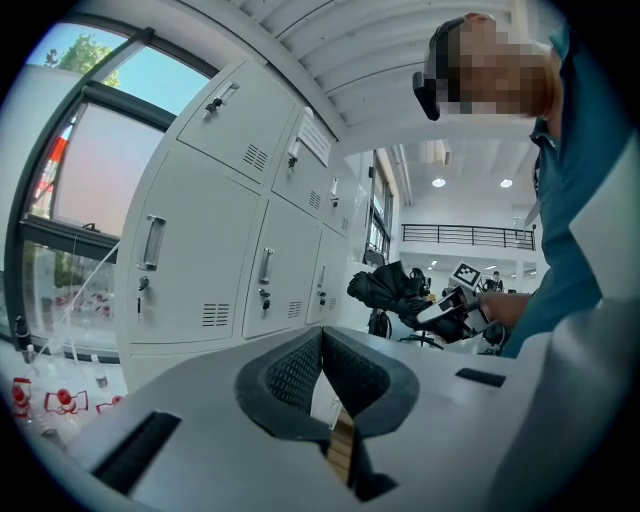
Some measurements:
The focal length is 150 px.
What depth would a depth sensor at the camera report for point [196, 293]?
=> 0.298 meters.
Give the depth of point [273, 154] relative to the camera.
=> 0.446 meters.
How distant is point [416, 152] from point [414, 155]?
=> 0.141 meters.
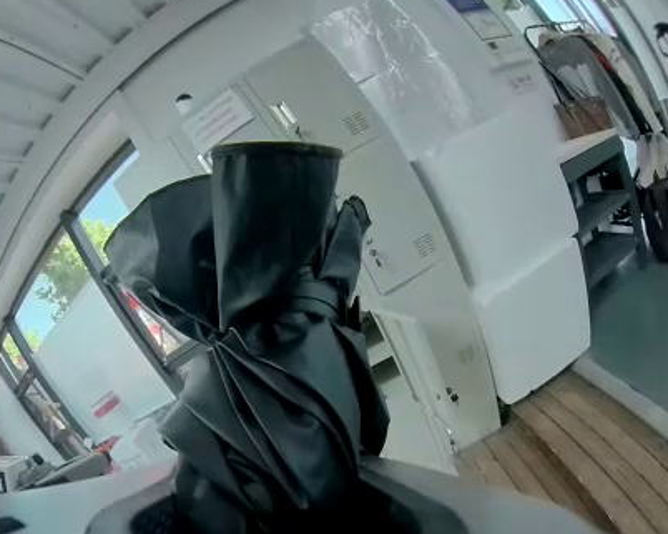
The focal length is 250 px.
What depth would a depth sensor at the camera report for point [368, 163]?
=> 0.865 meters.
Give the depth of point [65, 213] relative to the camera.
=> 1.362 meters.
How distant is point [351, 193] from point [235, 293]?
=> 0.832 meters.
